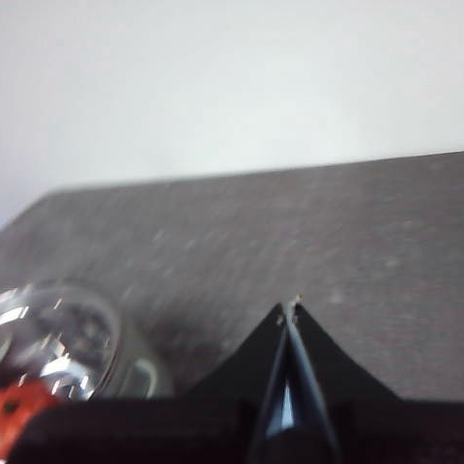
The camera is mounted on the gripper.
(1) Tell me how to nudge the arm so it's aiming right at the orange pumpkin near (0, 420). [centimeters] Answer in a sentence.
Solution: Move 24.4 centimetres to the left and 21.2 centimetres down.
(2) Along the direction of approach, how far does the orange pumpkin near (0, 420) lie ahead of the tips (centimeters)? Tell me briefly.
Solution: Still 17.1 centimetres.
